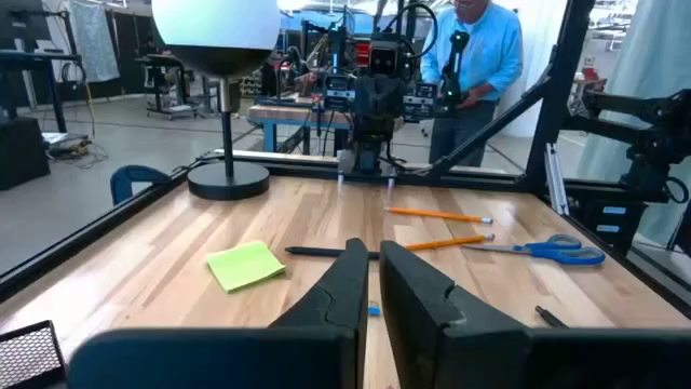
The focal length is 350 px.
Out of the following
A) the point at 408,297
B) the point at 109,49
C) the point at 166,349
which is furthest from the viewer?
the point at 109,49

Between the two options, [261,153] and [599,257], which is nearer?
[599,257]

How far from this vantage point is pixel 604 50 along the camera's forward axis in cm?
425.0

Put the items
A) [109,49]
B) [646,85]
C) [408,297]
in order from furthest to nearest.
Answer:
[109,49] > [646,85] > [408,297]

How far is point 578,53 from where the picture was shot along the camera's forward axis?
65.1 cm

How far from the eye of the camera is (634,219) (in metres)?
0.754

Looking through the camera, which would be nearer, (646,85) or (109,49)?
(646,85)

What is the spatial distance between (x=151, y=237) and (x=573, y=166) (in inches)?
161.82

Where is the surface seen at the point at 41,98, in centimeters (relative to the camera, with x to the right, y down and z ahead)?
(-352.5, -113.6, 398.8)

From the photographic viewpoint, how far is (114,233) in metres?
0.490

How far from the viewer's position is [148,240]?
1.573 feet

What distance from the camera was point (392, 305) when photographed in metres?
0.089

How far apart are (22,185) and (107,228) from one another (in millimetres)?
3334

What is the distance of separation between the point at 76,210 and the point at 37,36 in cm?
216.2

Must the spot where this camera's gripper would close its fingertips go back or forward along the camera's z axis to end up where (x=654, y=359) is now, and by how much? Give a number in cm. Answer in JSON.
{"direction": "back", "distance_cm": 7.4}

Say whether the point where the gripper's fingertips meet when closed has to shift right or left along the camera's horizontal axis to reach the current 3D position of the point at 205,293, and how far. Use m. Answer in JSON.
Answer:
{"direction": "left", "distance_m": 0.166}

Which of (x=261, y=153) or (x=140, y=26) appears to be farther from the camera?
(x=140, y=26)

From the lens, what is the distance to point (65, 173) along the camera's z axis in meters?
3.179

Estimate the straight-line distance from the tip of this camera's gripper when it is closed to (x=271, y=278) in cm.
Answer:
33.1

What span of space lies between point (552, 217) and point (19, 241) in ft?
9.067

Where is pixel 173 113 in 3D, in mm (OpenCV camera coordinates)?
(-2677, -1282, 5344)

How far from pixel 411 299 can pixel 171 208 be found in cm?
59.6

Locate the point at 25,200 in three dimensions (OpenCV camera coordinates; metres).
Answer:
(-2.426, 0.022, 2.607)

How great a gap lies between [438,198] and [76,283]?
587mm

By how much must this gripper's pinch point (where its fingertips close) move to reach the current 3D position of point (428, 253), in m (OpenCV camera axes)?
(0.103, 0.059, 0.383)

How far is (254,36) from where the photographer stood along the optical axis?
1.820 feet

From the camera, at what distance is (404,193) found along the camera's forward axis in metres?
0.712
